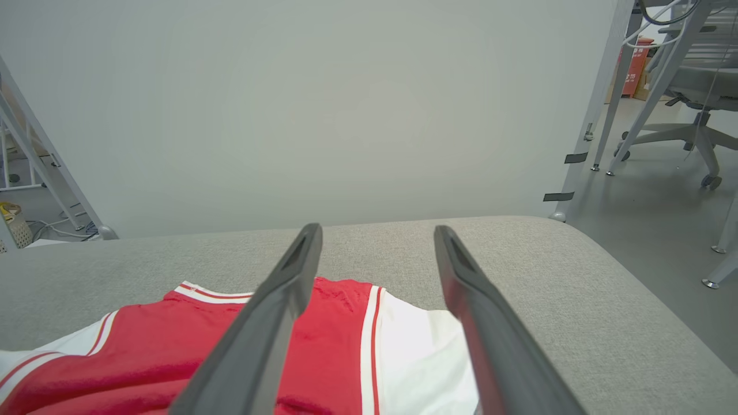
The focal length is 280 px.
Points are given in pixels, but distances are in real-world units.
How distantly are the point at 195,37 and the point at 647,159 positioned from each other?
2027 mm

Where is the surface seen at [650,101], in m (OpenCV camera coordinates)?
(1.224, -0.455, 1.174)

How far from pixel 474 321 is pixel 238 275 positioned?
1.156 ft

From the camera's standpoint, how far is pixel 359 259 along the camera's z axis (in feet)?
1.240

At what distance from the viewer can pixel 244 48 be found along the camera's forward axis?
502 mm

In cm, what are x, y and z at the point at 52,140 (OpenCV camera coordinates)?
(-73.4, -15.2, 61.7)

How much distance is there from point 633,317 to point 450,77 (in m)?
0.440

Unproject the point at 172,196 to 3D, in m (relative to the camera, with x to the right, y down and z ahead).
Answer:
(-0.478, -0.024, 0.677)

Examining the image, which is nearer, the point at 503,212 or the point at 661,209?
the point at 503,212

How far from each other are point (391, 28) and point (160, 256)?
0.520 m

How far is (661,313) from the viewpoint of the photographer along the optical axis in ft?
0.963

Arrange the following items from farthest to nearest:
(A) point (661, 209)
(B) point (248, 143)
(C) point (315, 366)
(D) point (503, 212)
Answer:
(A) point (661, 209)
(D) point (503, 212)
(B) point (248, 143)
(C) point (315, 366)

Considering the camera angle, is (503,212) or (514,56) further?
(503,212)

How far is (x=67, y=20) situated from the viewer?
1.556ft

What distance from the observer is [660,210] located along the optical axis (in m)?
1.072

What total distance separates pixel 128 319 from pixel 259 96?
42.1 centimetres

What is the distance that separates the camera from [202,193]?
669 mm

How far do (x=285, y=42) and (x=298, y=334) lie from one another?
18.82 inches

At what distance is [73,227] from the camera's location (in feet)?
4.084

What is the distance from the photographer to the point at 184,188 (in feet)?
2.181

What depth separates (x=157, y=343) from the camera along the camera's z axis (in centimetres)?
26.9

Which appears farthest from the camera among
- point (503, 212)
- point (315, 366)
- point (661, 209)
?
point (661, 209)

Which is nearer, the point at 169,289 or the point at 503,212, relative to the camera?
the point at 169,289
